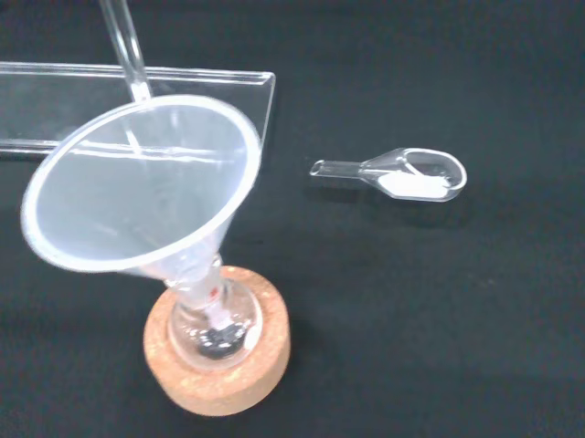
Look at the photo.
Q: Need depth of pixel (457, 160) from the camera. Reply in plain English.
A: 42.0 cm from the camera.
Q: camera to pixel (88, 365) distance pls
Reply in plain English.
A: I'd say 33.8 cm.
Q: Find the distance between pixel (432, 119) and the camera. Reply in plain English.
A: Its depth is about 44.7 cm.
